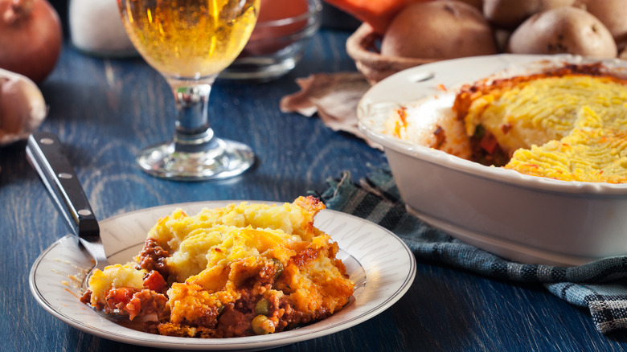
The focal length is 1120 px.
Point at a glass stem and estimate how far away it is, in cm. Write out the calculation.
Position in the image: (192, 115)
Edges: (191, 81), (193, 152)
Size in pixels = √((193 − 191)² + (152 − 81)²) = 71 px
Real size ≈ 4.8 cm
Distance from the camera = focal length × real size ÷ size in pixels = 1120 × 4.8 ÷ 71 = 75.7 cm
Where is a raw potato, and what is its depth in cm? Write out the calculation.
Position in the image: (563, 34)
Edges: (512, 33), (612, 38)
Size in pixels = √((612 − 512)² + (38 − 33)²) = 100 px
Real size ≈ 6.9 cm
Distance from the camera = focal length × real size ÷ size in pixels = 1120 × 6.9 ÷ 100 = 77.3 cm
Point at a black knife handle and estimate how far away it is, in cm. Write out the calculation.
Position in the image: (62, 183)
Edges: (34, 133), (92, 238)
Size in pixels = √((92 − 34)² + (238 − 133)²) = 120 px
Real size ≈ 6.6 cm
Distance from the camera = focal length × real size ÷ size in pixels = 1120 × 6.6 ÷ 120 = 61.6 cm
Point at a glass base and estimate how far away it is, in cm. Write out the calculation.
Position in the image: (197, 161)
Edges: (138, 163), (254, 159)
Size in pixels = √((254 − 138)² + (163 − 159)²) = 116 px
Real size ≈ 7.8 cm
Distance from the camera = focal length × real size ÷ size in pixels = 1120 × 7.8 ÷ 116 = 75.3 cm
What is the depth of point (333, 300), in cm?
54.2
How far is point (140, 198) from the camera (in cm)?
71.3
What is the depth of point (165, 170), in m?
0.744
